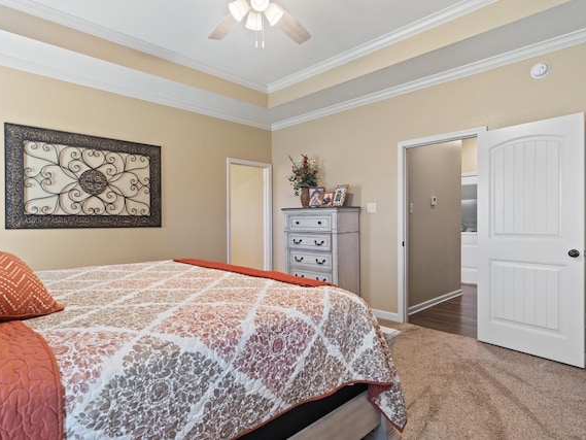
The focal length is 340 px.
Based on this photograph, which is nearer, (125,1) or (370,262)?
(125,1)

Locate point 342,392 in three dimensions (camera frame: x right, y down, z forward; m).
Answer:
(0.22, 0.75, 1.48)

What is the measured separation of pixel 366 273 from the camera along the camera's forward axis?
3983 millimetres

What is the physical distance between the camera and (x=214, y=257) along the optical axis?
4321 mm

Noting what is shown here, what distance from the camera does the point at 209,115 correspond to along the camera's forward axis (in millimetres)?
4277

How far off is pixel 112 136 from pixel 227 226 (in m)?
1.68

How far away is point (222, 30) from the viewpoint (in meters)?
2.46

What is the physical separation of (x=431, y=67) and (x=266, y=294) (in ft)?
9.08

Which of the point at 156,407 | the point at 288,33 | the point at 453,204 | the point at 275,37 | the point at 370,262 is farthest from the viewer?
the point at 453,204

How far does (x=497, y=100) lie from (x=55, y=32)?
384 cm

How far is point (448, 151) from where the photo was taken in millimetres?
4716

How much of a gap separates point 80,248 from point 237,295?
2491 mm

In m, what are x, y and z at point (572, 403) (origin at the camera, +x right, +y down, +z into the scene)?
(1.69, 1.11, 2.06)

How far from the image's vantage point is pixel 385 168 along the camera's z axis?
3805mm

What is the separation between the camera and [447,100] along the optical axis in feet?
11.0

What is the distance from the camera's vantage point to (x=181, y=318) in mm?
1205

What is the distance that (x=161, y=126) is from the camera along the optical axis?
3840 mm

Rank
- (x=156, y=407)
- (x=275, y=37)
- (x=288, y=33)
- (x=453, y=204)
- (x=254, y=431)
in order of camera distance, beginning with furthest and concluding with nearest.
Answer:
1. (x=453, y=204)
2. (x=275, y=37)
3. (x=288, y=33)
4. (x=254, y=431)
5. (x=156, y=407)

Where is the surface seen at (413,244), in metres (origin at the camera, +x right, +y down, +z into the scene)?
(1.48, 0.30, 4.16)

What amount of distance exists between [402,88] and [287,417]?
3404mm

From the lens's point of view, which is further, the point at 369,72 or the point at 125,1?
the point at 369,72

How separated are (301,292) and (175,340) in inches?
27.9

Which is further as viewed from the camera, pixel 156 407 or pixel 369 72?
pixel 369 72
